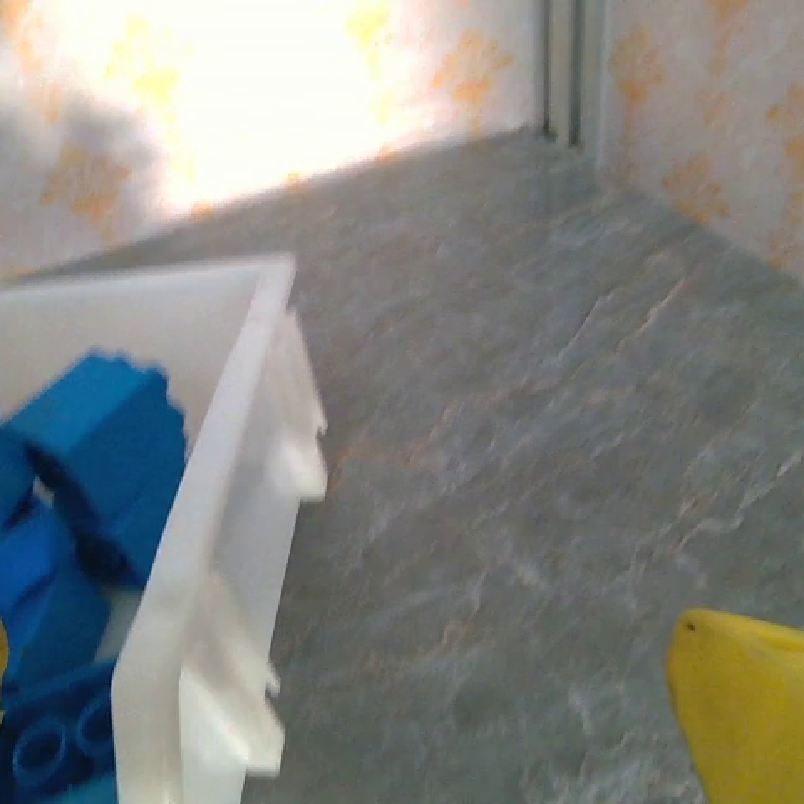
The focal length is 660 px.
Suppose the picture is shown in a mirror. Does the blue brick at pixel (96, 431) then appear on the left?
no
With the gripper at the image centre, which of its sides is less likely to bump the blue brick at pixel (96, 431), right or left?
right
